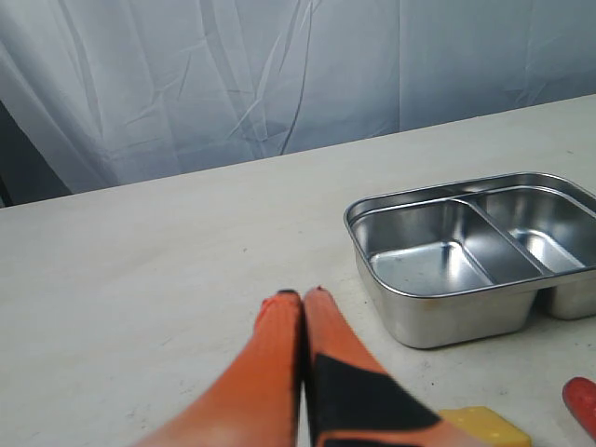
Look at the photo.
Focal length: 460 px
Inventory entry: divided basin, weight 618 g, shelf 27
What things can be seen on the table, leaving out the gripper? A two-part container, a yellow object, a red object
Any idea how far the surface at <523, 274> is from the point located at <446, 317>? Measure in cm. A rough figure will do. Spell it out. Eight centimetres.
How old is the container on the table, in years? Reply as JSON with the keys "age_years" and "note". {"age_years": null, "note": "The photo can't show how old the container is."}
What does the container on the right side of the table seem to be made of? It seems to be made of shiny metal, probably stainless steel.
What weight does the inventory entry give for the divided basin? 618 g
